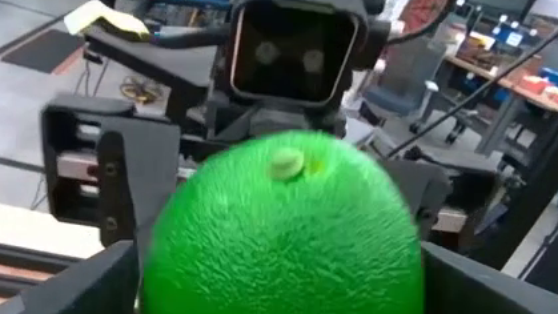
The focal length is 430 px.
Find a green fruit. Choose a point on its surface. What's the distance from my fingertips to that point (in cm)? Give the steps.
Where the fingertips would meet: pixel (272, 267), depth ≈ 11.0 cm
Green fruit: pixel (284, 288), depth ≈ 8.0 cm
Ahead = object depth − fingertip depth = 8.0 − 11.0 = -3.0 cm
Right of the fingertips ≈ 0.0 cm
Down from the fingertips ≈ -0.1 cm
Straight-line distance = √(ahead² + right² + down²) = √((-3.0)² + 0.0² + (-0.1)²) = 3.0 cm
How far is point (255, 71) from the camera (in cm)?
17.4
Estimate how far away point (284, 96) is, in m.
0.182
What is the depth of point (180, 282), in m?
0.086
